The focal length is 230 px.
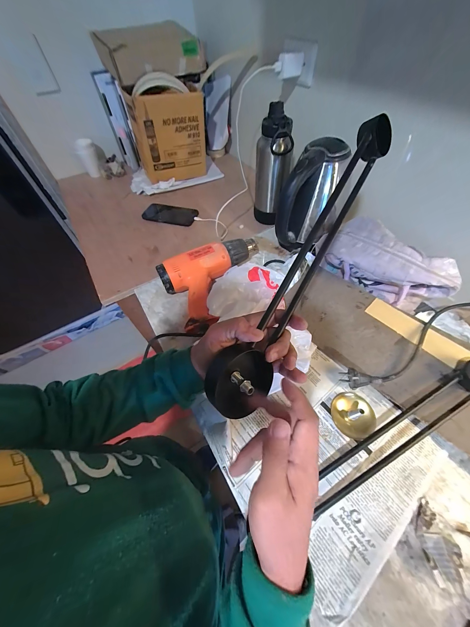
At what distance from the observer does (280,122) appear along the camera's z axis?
1.615ft

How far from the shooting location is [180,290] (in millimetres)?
524

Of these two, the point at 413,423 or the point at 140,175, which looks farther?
the point at 140,175

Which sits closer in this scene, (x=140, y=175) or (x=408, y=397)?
(x=408, y=397)

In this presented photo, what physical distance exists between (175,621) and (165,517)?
2.93 inches

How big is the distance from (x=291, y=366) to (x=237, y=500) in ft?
0.747

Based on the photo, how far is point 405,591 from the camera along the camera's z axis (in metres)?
0.273

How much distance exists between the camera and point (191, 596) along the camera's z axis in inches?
8.68

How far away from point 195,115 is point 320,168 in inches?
19.97

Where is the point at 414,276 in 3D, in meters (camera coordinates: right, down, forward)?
(0.304, -0.062, 0.383)

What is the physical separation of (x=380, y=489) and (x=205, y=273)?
0.470 meters

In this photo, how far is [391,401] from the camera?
1.248ft

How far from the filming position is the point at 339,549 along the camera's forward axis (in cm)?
29.1

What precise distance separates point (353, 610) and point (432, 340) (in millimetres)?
383

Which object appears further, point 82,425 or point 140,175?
point 140,175

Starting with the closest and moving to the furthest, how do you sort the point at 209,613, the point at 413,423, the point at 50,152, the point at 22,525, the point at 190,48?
the point at 22,525, the point at 209,613, the point at 413,423, the point at 190,48, the point at 50,152

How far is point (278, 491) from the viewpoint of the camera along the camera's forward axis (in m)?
0.175

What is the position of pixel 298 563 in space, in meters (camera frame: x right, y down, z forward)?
(0.047, 0.187, 0.169)

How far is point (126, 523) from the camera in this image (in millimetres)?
218

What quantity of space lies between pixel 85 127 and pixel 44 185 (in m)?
0.273

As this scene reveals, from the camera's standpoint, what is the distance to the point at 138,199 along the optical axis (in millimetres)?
786

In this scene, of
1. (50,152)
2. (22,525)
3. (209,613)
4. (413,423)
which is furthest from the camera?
(50,152)

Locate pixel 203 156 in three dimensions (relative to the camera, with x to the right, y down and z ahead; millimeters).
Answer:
(-108, -542, 785)
